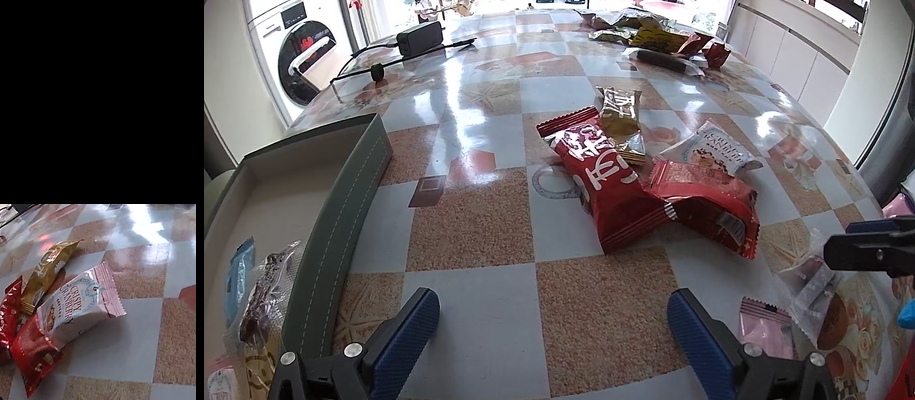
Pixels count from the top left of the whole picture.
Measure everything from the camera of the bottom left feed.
**Compute the norm of the vector from the surface at (158, 393) to the surface at (163, 301). Roughly is fine. Reply in plain English.**
Going straight from the surface at (158, 393) to the surface at (163, 301) covers 0.07 meters.

**What is the true 3D distance from the surface at (169, 266) to the surface at (90, 364)? Roughly is fine. Reply in plain English.**
The surface at (169, 266) and the surface at (90, 364) are 0.10 meters apart.

**What is the direct line distance between the surface at (111, 371) and the surface at (18, 398)? Roughly is fine. Reply in plain English.**
From the surface at (111, 371) to the surface at (18, 398) it is 0.09 meters.

**Find the depth of the surface at (90, 364). Roughly is fine. Reply in plain English.**
Seen from the camera, the surface at (90, 364) lies at a depth of 0.15 meters.

**Estimate how far from the lens the surface at (18, 398) is. Roughly is fine. Reply in plain English.**
The surface at (18, 398) is at a depth of 0.17 meters.

**How far back from the lens is the surface at (158, 393)? Roughly is fine. Reply in plain English.**
From where the picture was taken, the surface at (158, 393) is about 0.12 meters away.

**Is the surface at (169, 266) less than 0.13 meters away from where the picture was taken? (Y/N)**
N

